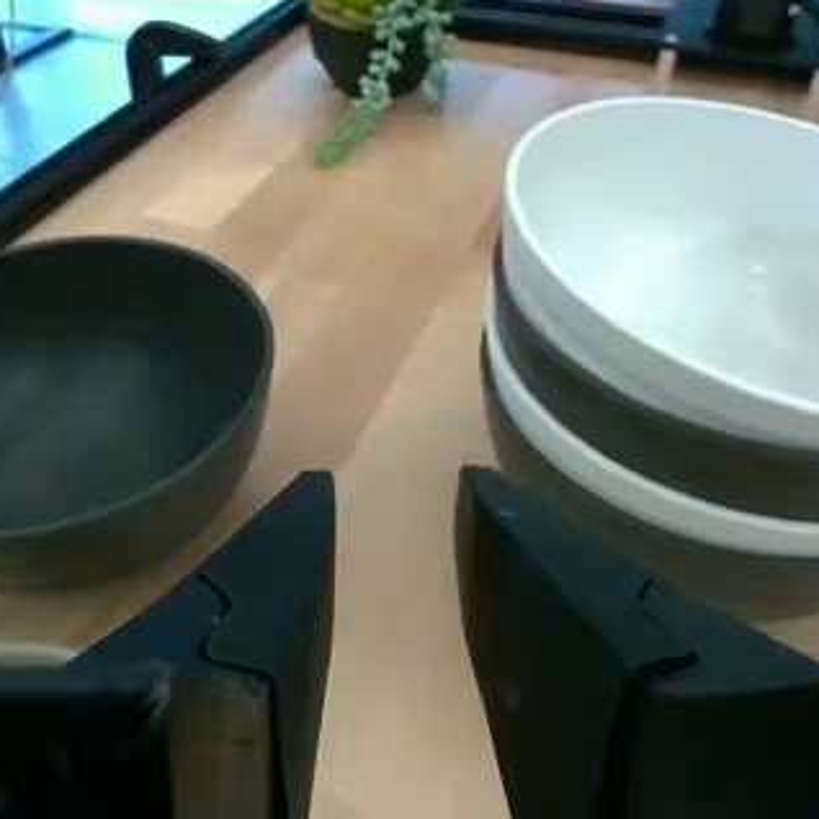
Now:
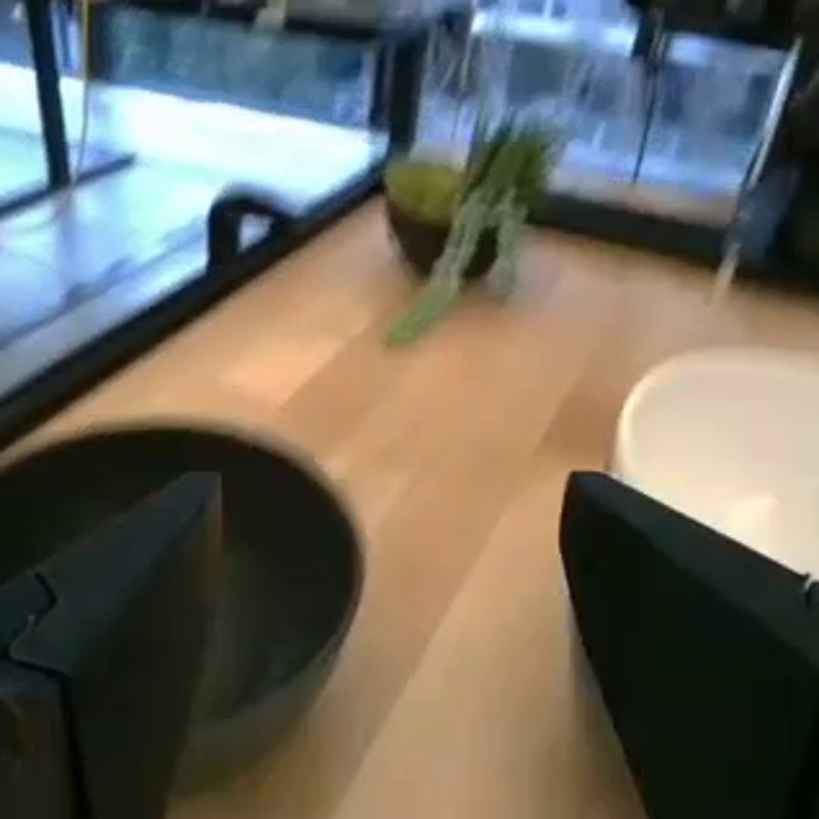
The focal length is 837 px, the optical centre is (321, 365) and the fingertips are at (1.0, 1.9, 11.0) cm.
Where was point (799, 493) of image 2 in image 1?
[706, 238]
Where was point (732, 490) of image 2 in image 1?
[635, 243]
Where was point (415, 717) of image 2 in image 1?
[347, 494]
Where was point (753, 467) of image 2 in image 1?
[661, 215]
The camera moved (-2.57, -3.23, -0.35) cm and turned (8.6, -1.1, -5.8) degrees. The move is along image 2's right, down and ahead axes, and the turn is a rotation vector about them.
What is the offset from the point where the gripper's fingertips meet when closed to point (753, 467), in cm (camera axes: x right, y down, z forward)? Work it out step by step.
Match in image 1: (661, 215)
Lens distortion: small
With the camera's turn undone = (661, 215) rotated by (-8.6, 1.1, 5.8) degrees = (683, 377)
Disparity in y = 377 - 467 = -90 px
Pixels from centre = 377 - 365 = 12 px
Depth = (focal length · move down - pixels from centre · move ahead) / disparity = (837 · (-3.23) - 12 · (-0.35)) / (-90) = (-2703.51 - (-4.2)) / (-90) = -2699.31 / (-90) = 30.0 cm
Right of the camera = (x - centre x) · depth / focal length = (753 - 321) · 30.0 / 837 = 15.5 cm
Down from the camera = (y - centre y) · depth / focal length = (467 - 365) · 30.0 / 837 = 3.7 cm
Offset = (right, down, depth) - fingertips = (15.5, 3.7, 30.0) - (1.0, 1.9, 11.0) = (14.5, 1.8, 19.0) cm
Would the fingertips close on that exact spot? no
